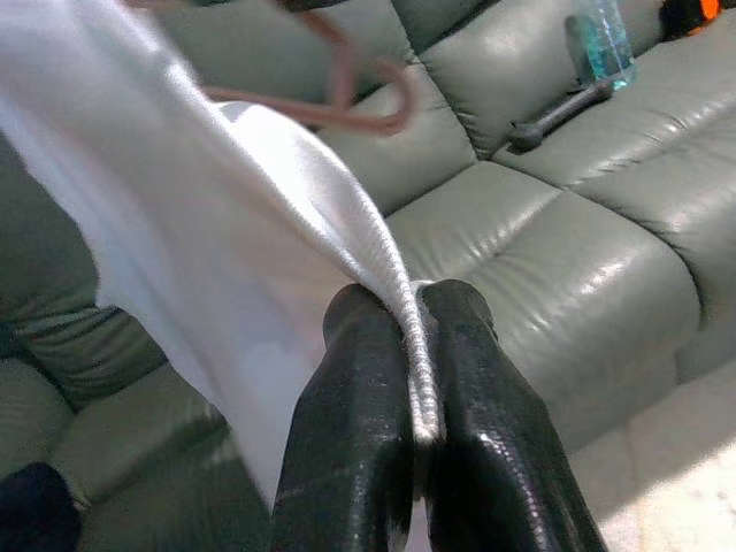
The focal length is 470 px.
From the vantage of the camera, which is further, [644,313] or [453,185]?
[453,185]

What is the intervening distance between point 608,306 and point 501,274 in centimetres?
15.0

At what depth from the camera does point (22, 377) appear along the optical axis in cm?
88.9

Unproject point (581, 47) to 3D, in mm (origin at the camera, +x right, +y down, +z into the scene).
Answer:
(395, -434, 877)

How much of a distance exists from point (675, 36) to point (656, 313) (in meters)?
0.63

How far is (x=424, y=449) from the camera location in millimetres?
63

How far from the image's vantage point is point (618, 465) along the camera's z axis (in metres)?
0.81

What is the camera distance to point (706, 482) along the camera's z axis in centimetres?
73.7

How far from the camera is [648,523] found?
73.0 centimetres

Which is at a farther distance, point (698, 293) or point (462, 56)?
point (462, 56)

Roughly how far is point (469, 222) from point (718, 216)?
0.35 meters

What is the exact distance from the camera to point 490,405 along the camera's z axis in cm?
5.8

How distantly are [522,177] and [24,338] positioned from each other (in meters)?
0.97

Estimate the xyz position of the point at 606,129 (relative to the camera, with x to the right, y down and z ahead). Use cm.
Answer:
(40.9, -25.8, 81.1)

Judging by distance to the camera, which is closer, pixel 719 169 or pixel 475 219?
pixel 719 169

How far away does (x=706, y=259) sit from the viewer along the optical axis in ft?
1.98

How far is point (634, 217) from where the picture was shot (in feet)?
2.08

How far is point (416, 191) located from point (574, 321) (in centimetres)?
46.7

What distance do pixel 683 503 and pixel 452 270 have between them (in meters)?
0.51

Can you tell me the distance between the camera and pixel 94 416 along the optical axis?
89.6 centimetres

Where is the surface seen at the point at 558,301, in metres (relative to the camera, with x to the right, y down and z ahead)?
(0.241, 0.033, 0.605)
